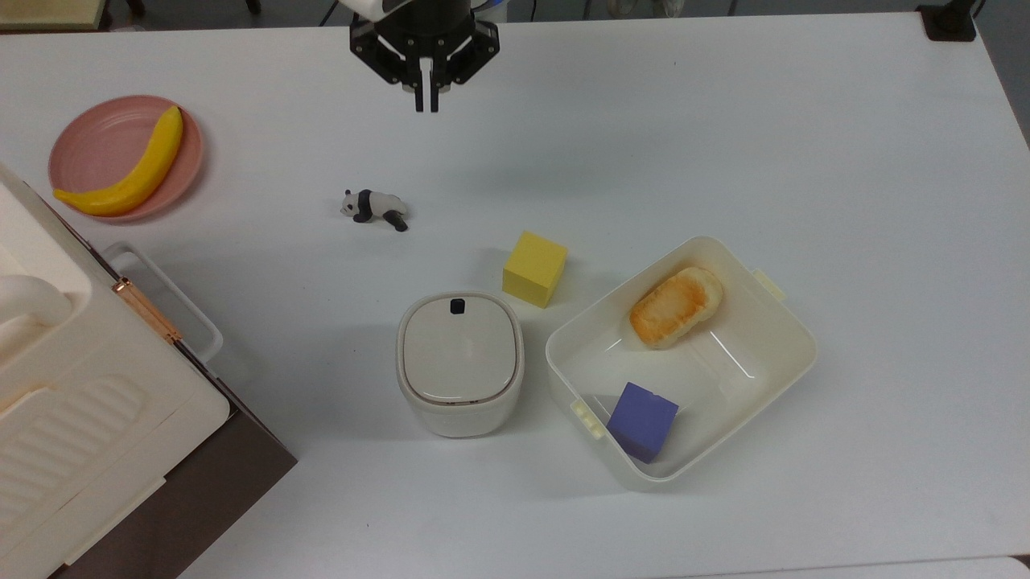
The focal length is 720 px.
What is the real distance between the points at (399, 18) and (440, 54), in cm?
6.7
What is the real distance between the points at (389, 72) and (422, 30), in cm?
8.7
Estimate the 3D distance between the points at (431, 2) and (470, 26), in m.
0.066
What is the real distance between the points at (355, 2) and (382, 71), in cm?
15.4
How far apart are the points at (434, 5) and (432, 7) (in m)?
0.003
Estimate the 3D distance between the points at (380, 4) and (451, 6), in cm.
8.1
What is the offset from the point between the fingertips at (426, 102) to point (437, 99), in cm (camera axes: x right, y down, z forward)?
1.2, 0.2, -2.0
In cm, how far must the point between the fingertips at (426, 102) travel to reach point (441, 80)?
5.1
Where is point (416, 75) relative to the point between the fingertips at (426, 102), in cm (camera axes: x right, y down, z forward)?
-0.3, -1.0, -5.4
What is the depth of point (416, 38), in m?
0.607
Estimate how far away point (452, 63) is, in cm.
66.0
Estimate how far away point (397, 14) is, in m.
0.559
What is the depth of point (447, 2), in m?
0.548
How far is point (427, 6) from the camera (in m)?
0.546
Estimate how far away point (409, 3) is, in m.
0.544
